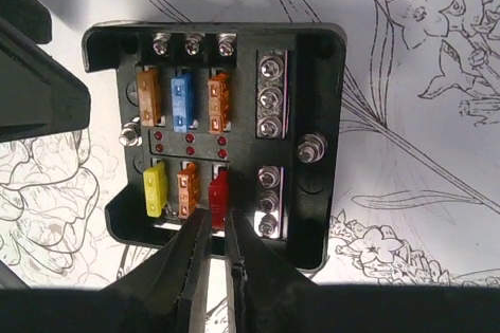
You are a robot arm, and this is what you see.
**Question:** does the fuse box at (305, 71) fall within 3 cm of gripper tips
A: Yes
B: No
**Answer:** B

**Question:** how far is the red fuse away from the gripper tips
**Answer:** 0.9 cm

